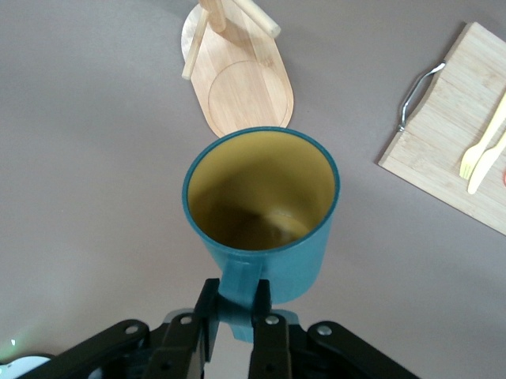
Give me the signed offset of the cup from the camera along each of the axes x right, y down, z forward, in centimeters. Answer: [0.4, -0.2, 22.3]
